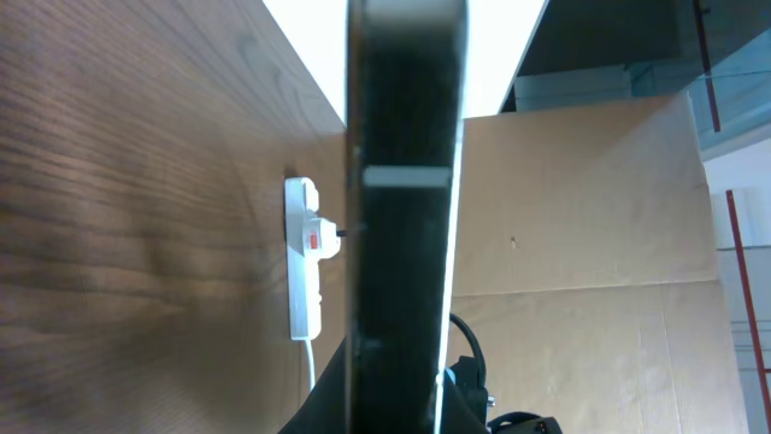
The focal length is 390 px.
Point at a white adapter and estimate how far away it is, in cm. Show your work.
Position in the image: (311, 230)
Edges: (310, 180), (317, 336)
Size in the image = √((317 - 310)² + (336 - 180)²) = 156 px
True size ≈ 20.8 cm
Depth = focal length × true size / size in the image = 390 × 20.8 / 156 = 52.0 cm
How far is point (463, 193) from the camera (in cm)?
91.0
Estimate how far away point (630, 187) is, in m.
0.856
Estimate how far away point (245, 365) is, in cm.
37.5
